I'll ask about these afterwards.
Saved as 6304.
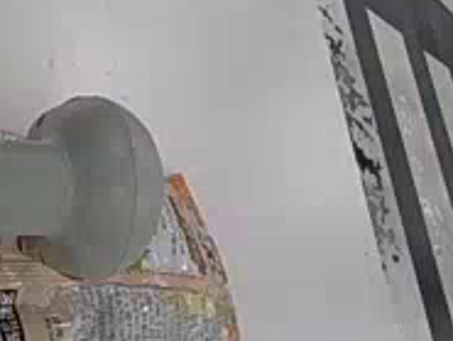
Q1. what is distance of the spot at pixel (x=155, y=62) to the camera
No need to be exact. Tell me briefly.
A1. About 436mm.

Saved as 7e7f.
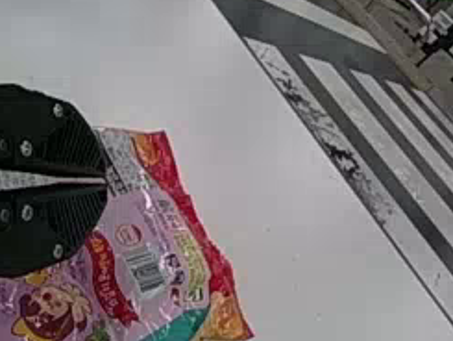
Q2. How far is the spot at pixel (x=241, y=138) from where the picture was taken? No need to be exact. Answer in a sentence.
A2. Its depth is about 472mm.

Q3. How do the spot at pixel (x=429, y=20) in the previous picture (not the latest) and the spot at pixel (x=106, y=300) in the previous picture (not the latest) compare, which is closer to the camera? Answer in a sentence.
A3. The closer one is the spot at pixel (x=106, y=300) in the previous picture (not the latest).

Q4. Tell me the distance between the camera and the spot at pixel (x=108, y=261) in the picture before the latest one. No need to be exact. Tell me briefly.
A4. 211mm from the camera.

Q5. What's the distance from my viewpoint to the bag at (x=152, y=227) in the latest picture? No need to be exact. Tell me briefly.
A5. Depth: 240mm.

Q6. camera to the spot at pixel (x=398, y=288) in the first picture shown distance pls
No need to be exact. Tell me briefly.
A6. Somewhere near 2558mm.

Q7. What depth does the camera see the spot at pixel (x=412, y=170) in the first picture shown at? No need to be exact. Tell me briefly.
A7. Somewhere near 3208mm.

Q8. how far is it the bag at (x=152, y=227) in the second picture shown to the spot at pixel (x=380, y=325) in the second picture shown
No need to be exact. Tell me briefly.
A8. Just about 276mm.

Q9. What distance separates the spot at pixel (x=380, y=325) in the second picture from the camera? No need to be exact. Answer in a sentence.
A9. The spot at pixel (x=380, y=325) in the second picture sits about 393mm away.

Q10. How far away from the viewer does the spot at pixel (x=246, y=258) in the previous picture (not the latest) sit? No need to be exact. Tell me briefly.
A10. Somewhere near 445mm.

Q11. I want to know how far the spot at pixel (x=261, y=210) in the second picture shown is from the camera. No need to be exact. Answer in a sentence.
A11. It's 403mm away.

